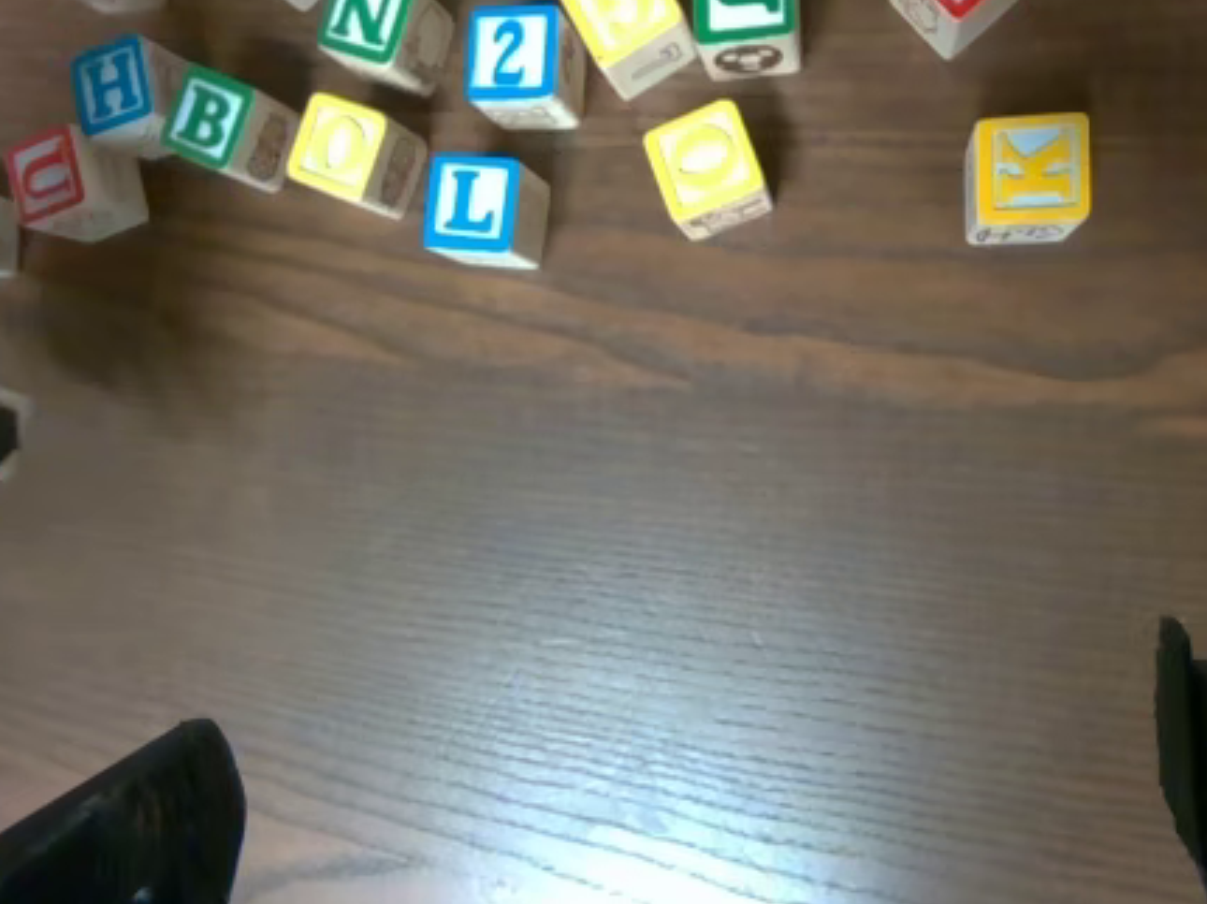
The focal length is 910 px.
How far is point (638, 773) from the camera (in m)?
0.307
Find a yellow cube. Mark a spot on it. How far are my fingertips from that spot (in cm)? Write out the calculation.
Where the fingertips would meet: at (665, 768), depth ≈ 9.5 cm
Yellow cube: at (1028, 175), depth ≈ 25.2 cm
Forward = object depth − fingertip depth = 25.2 − 9.5 = 15.7 cm
Right of the fingertips ≈ 10.0 cm
Down from the fingertips ≈ -10.7 cm
Distance = √(forward² + right² + down²) = √(15.7² + 10.0² + (-10.7)²) = 21.5 cm
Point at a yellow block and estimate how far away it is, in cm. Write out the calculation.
Pixel: (343, 130)
Opposite edges: (322, 188), (353, 104)
Size in pixels = √((353 − 322)² + (188 − 104)²) = 90 px
Physical size ≈ 2.9 cm
Distance from the camera = focal length × physical size / size in pixels = 910 × 2.9 / 90 = 29.3 cm
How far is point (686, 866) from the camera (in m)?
0.303
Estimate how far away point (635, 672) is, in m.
0.307
